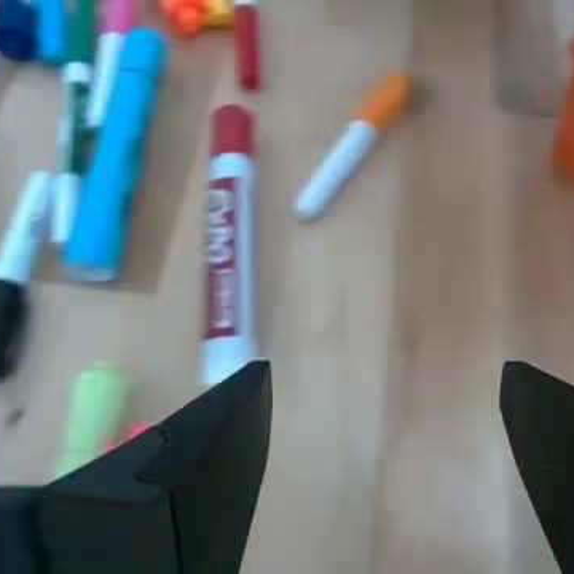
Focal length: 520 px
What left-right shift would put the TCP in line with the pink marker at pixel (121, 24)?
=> 11.0 cm left
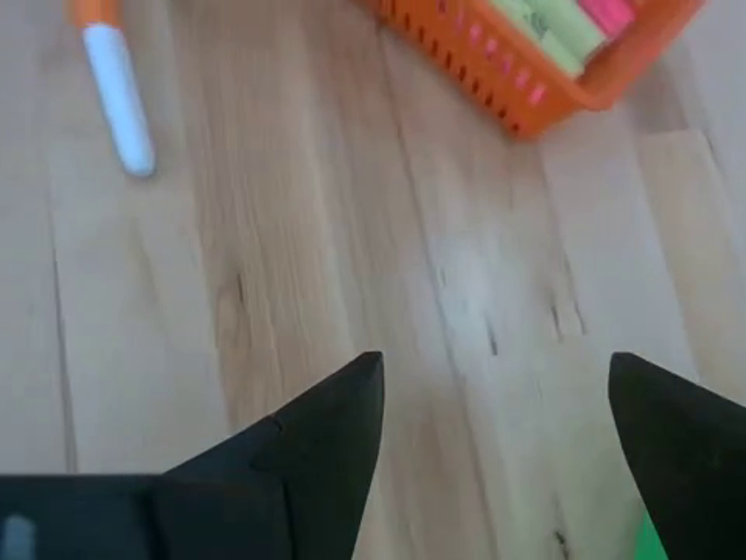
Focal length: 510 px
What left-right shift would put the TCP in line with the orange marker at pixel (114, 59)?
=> 12.3 cm left
